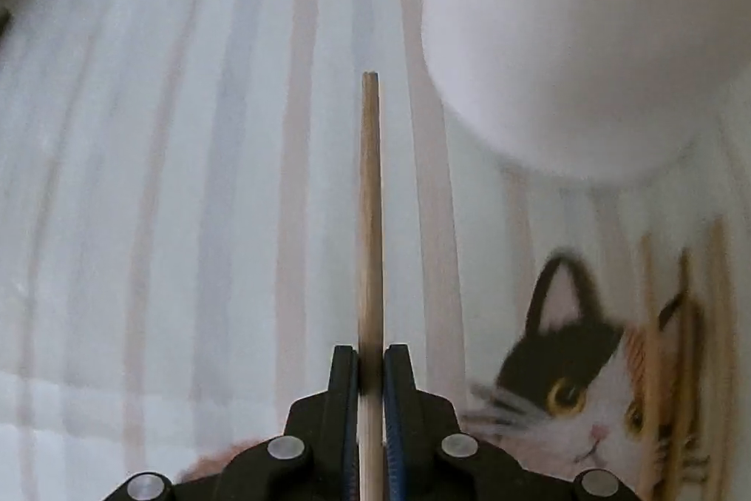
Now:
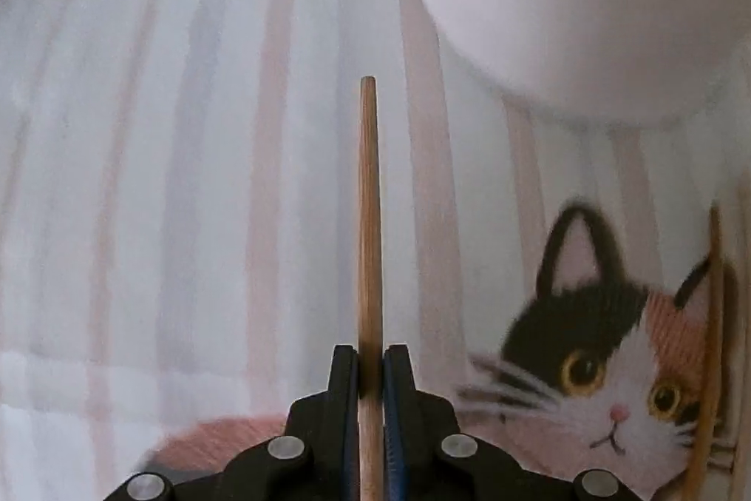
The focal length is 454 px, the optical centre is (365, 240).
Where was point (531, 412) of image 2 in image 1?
[522, 433]
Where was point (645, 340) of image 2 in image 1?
[622, 367]
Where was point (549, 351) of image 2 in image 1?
[538, 379]
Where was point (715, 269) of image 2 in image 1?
[685, 307]
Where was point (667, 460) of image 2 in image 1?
[645, 473]
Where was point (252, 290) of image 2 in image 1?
[281, 330]
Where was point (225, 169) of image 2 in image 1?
[254, 222]
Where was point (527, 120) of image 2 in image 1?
[519, 182]
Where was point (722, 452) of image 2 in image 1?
[694, 466]
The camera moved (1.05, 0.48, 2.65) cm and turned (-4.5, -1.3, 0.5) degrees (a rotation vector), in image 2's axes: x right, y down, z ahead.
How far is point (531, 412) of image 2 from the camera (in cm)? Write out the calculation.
In image 1: (522, 433)
Lens distortion: too large to triangulate
Estimated depth ≈ 14.3 cm
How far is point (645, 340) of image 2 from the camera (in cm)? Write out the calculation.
In image 1: (622, 367)
Lens distortion: too large to triangulate
Estimated depth ≈ 14.3 cm
